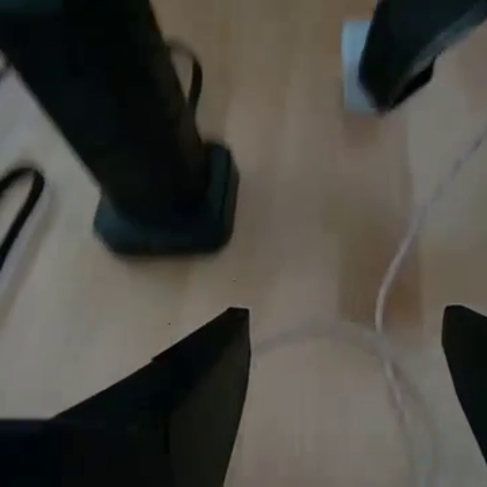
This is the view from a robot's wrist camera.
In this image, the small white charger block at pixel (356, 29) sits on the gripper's right.
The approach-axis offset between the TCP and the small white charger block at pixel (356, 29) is 25.6 cm.
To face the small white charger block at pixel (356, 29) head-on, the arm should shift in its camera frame up.
